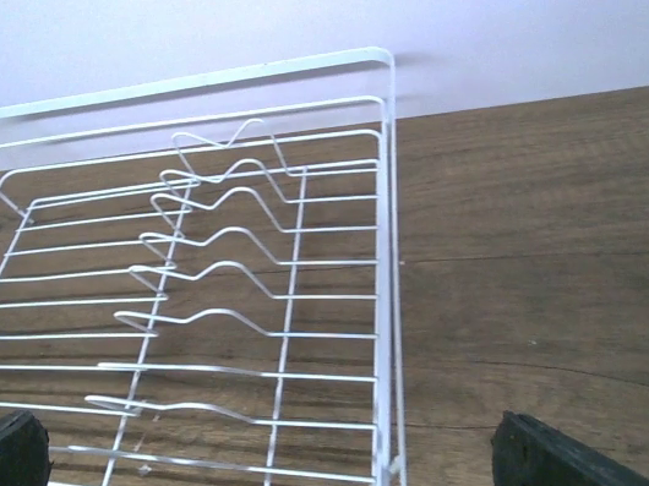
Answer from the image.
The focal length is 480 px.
* **the rack at 191,306 camera depth (inches):** 15.5
* **the rack at 191,306 lateral side:** left
